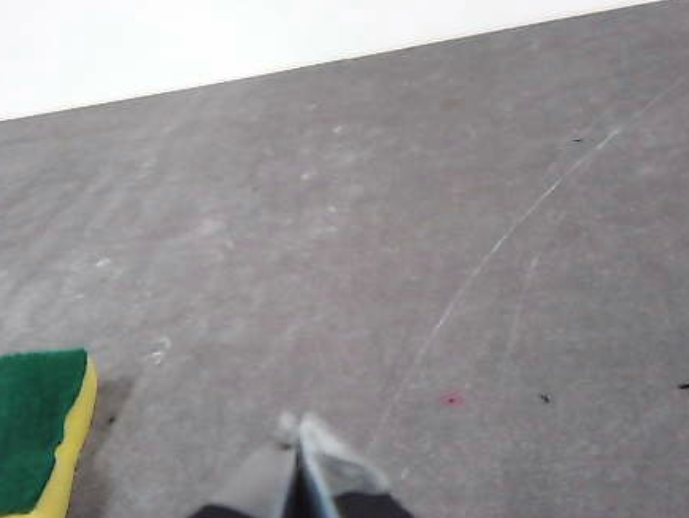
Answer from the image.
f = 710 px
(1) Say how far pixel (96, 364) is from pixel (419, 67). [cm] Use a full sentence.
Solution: The estimated distance from pixel (419, 67) to pixel (96, 364) is 44.8 cm.
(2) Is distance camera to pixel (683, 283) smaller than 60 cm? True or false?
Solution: true
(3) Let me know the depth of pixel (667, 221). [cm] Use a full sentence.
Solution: Pixel (667, 221) appears at a camera distance of 39.0 cm.
